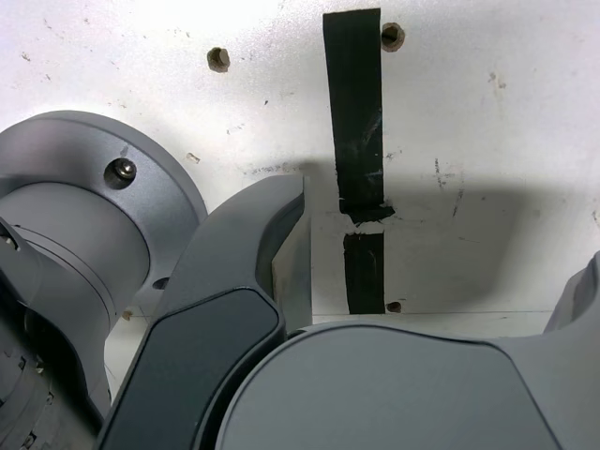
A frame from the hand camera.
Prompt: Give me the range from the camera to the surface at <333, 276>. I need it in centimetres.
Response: 18.6cm.

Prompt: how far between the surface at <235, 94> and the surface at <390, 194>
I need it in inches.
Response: 3.0in.

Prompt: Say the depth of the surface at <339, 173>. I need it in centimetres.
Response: 15.4cm.

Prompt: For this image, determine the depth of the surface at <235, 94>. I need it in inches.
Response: 5.5in.

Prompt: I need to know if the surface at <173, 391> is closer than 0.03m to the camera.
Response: No.

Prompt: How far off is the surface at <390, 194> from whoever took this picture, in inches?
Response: 6.2in.

